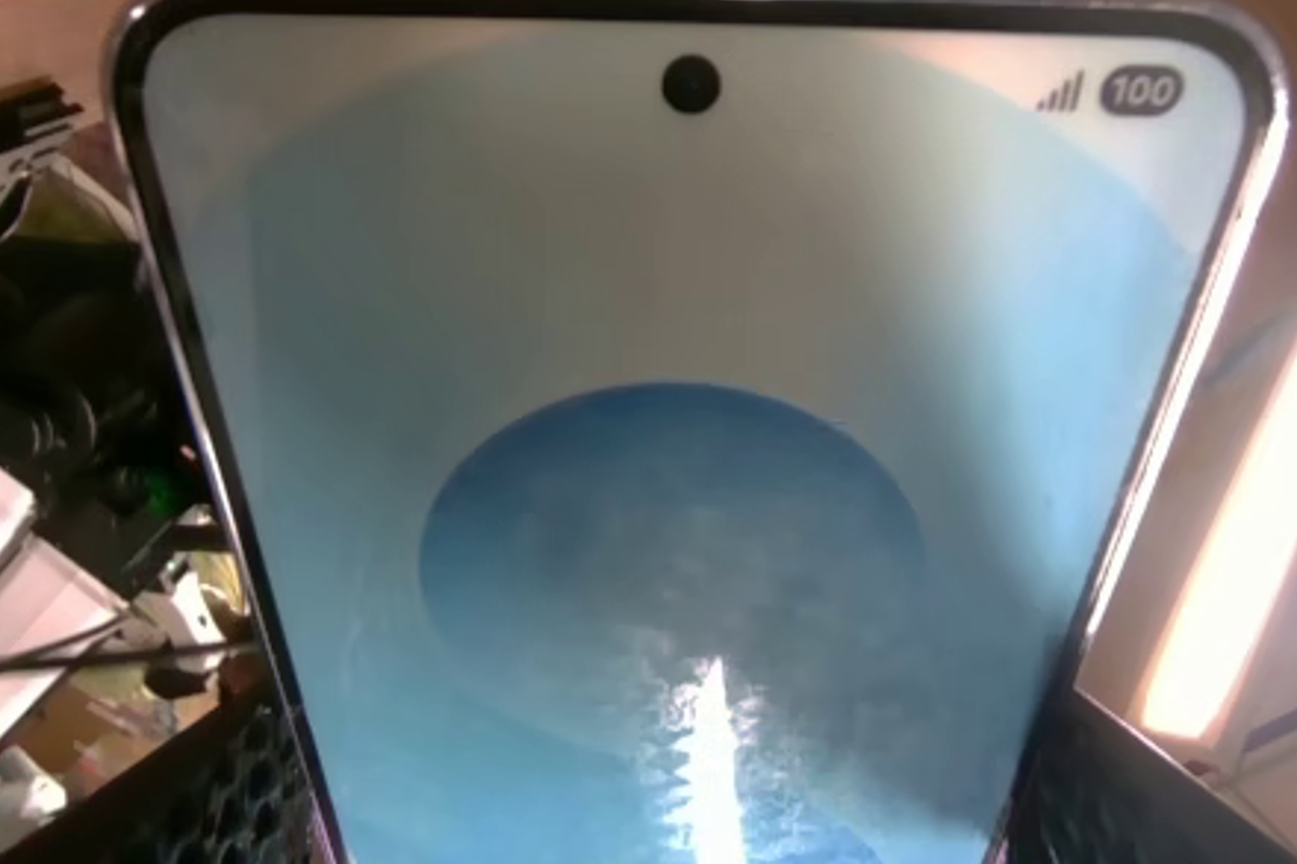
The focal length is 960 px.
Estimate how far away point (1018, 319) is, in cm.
6.4
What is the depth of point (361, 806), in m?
0.09
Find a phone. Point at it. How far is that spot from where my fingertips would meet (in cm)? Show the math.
Where the fingertips would meet: pixel (655, 724), depth ≈ 9.5 cm
Phone: pixel (694, 281), depth ≈ 6.3 cm
Forward = object depth − fingertip depth = 6.3 − 9.5 = -3.2 cm
Right of the fingertips ≈ 0.3 cm
Down from the fingertips ≈ -4.1 cm
Total distance = √(forward² + right² + down²) = √((-3.2)² + 0.3² + (-4.1)²) = 5.2 cm
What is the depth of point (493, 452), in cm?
7.0
